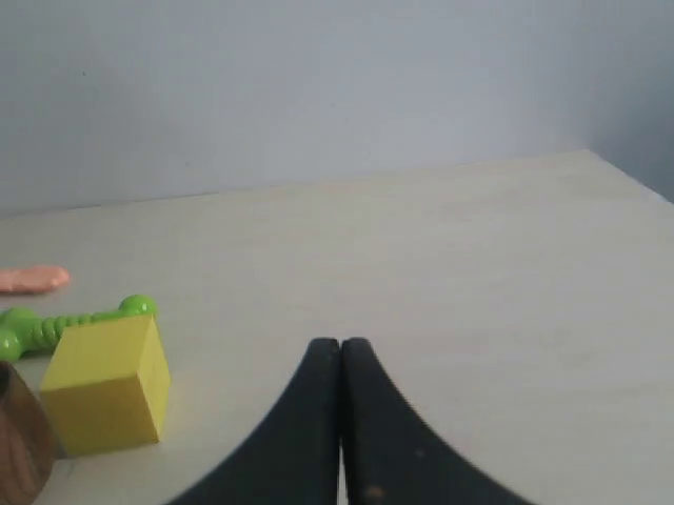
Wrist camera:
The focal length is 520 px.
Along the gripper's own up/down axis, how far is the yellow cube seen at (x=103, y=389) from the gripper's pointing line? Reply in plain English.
Approximately 13.3 cm down.
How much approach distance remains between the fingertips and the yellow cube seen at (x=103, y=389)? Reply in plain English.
About 17.2 cm along the axis.
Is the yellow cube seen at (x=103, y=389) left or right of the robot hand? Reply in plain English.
Left for the yellow cube seen at (x=103, y=389).
